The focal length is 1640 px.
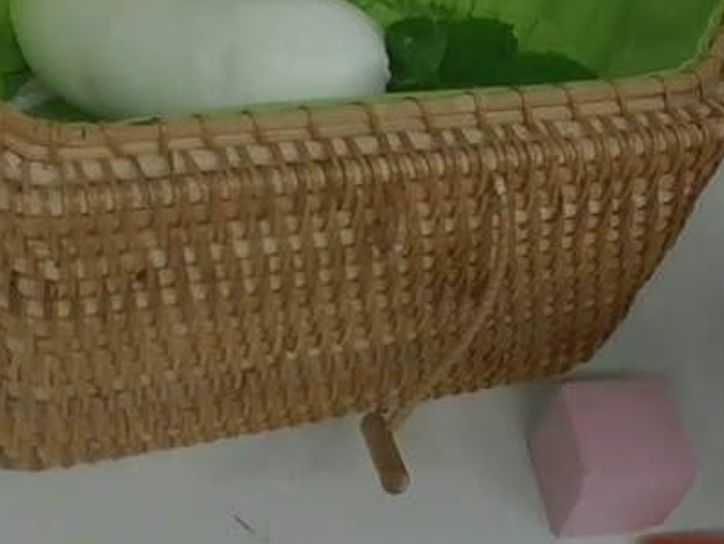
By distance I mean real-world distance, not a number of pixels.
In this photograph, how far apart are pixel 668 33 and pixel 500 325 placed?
0.343 ft

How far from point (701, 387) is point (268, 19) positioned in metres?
0.202

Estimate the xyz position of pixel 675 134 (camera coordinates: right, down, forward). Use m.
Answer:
(0.084, -0.037, 0.445)

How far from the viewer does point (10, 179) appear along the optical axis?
37.9cm

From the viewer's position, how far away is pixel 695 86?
1.483 ft

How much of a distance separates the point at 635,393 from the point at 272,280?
13.0 centimetres

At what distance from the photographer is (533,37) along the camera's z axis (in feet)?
1.812

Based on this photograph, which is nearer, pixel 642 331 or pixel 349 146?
pixel 349 146

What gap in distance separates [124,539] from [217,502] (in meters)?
0.031

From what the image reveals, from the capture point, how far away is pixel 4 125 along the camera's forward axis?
38.0 centimetres

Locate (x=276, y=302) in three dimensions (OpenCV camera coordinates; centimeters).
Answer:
(-2.3, 0.8, 43.9)

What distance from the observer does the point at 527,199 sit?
0.439 m

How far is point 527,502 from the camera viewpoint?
509 mm

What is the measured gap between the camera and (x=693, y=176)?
46.1 cm

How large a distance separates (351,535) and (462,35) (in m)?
0.170

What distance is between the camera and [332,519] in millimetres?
489

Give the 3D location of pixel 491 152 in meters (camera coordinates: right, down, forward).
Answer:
(0.033, -0.030, 0.422)

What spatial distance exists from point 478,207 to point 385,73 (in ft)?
0.229

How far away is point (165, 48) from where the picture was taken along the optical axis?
467mm
